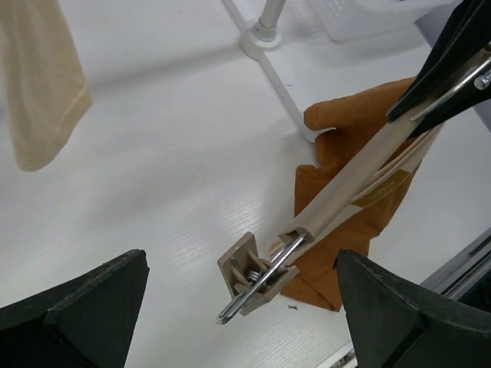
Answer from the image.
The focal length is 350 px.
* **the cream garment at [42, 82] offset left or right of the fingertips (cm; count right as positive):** -12
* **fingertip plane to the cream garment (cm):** 12
